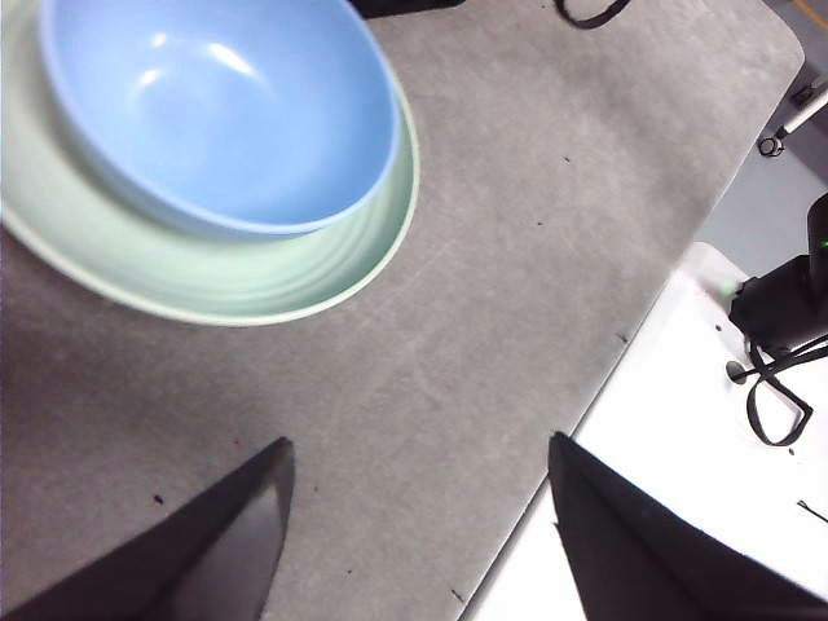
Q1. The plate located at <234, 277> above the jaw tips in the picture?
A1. yes

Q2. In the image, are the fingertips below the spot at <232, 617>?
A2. no

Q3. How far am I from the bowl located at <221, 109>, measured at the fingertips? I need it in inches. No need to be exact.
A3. 10 in

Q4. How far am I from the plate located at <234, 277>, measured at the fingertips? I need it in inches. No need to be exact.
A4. 8 in

